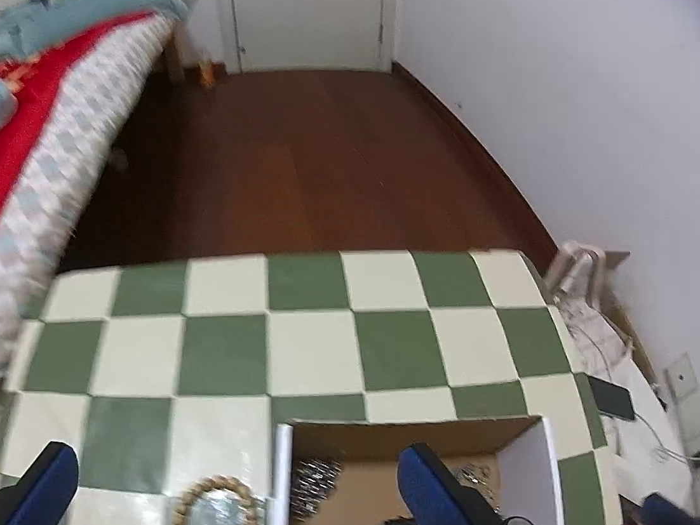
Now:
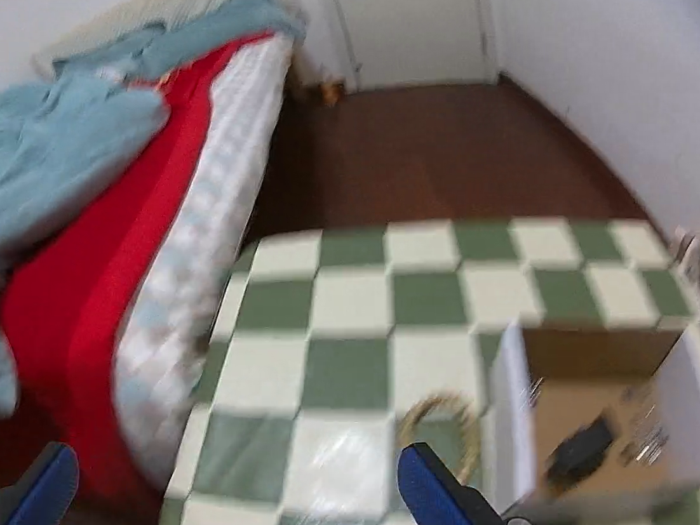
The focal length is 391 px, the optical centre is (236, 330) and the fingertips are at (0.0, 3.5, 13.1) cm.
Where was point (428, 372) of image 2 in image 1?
[210, 447]
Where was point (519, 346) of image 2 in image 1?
[286, 448]
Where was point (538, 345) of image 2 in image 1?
[330, 438]
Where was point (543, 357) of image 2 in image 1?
[339, 447]
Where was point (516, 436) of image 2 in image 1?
out of view
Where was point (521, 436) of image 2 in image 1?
out of view
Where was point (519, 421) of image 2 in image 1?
out of view
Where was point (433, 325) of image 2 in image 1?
[225, 389]
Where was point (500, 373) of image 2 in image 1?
[277, 470]
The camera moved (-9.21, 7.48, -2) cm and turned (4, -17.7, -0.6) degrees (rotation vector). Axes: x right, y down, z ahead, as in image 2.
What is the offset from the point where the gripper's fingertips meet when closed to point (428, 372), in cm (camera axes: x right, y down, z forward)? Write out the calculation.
Match in image 1: (210, 447)
Lens distortion: large, but it mostly cancels out here
Corrected for the turn = (210, 447) rotated by (-4, 17.7, 0.6) degrees = (332, 482)
Shift in y = 482 - 372 = 110 px
Pixels from centre = 482 - 330 = 152 px
Depth = (focal length * move down - pixels from centre * move ahead) / shift = (391 * 7.48 - 152 * (-2)) / 110 = (2924.68 - (-304)) / 110 = 3228.68 / 110 = 29.4 cm
Right of the camera ~ 15.9 cm
Down from the camera ~ 3.5 cm
Offset = (right, down, depth) - fingertips = (15.9, 3.5, 29.4) - (0.0, 3.5, 13.1) = (15.9, 0.0, 16.3) cm
Between the fingers? no
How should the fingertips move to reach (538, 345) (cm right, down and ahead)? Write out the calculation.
Match in image 1: (330, 438)
Lens distortion: large, but it mostly cancels out here
Corrected for the turn = (330, 438) rotated by (-4, 17.7, 0.6) degrees = (476, 487)
Shift in y = 487 - 345 = 142 px
Pixels from centre = 487 - 330 = 157 px
Depth = (focal length * move down - pixels from centre * move ahead) / shift = (391 * 7.48 - 157 * (-2)) / 142 = (2924.68 - (-314)) / 142 = 3238.68 / 142 = 22.8 cm
Right of the camera ~ 22.7 cm
Down from the camera ~ 1.1 cm
Offset = (right, down, depth) - fingertips = (22.7, 1.1, 22.8) - (0.0, 3.5, 13.1) = (22.7, -2.4, 9.7) cm
Between the fingers? no
